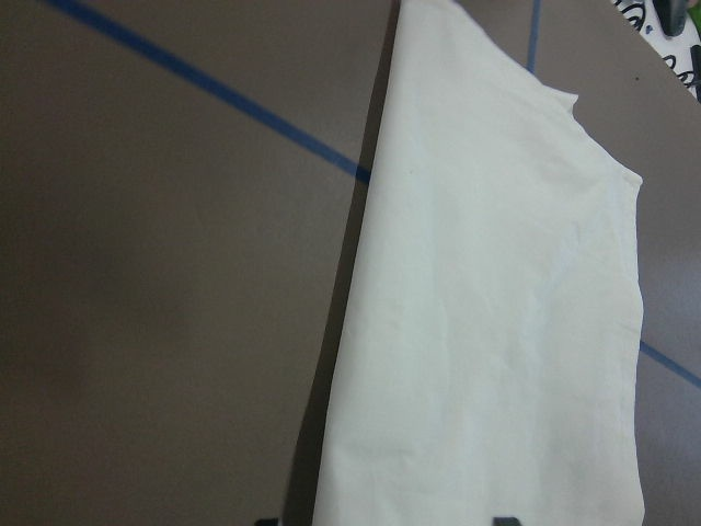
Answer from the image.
Measured from the camera, the spot at pixel (315, 431) is twenty-eight centimetres away.
In the comparison between the spot at pixel (535, 151) and the spot at pixel (462, 432), the closer to the camera is the spot at pixel (462, 432).
Between the spot at pixel (598, 365) and the spot at pixel (392, 402), the one lying at greater depth is the spot at pixel (598, 365).
Measured from the camera, the spot at pixel (248, 75) is thirty-two centimetres away.
The estimated depth of the spot at pixel (535, 224) from the camera is forty-two centimetres.
